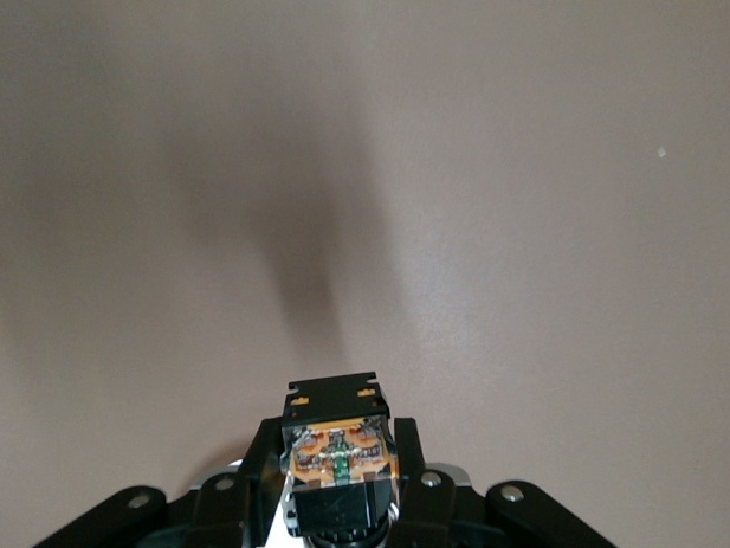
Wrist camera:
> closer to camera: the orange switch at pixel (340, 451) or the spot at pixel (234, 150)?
orange switch at pixel (340, 451)
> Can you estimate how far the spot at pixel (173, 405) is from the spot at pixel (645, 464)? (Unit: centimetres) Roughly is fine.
34
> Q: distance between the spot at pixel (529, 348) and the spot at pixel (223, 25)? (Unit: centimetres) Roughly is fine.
30
